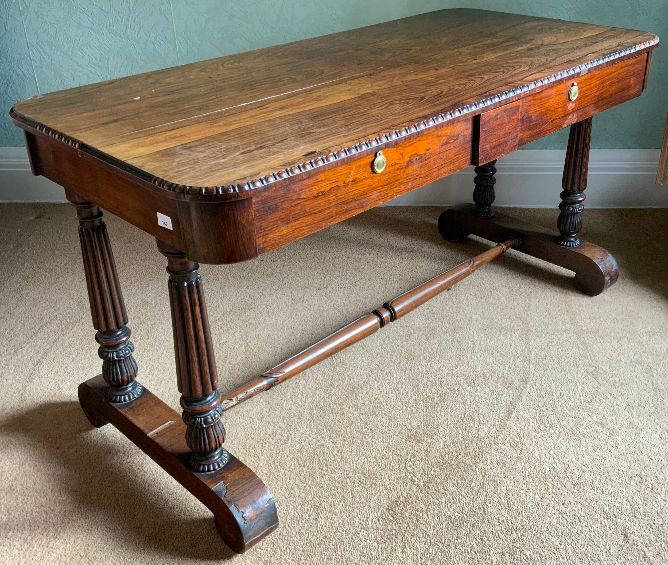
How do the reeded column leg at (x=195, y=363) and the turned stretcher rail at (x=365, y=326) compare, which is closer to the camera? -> The reeded column leg
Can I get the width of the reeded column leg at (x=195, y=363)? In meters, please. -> ~0.078 m
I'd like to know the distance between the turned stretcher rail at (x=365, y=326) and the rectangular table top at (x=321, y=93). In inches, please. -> ~25.0 in
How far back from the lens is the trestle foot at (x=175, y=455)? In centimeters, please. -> ~235.5 cm
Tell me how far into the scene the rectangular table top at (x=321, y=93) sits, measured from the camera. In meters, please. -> ~2.339 m
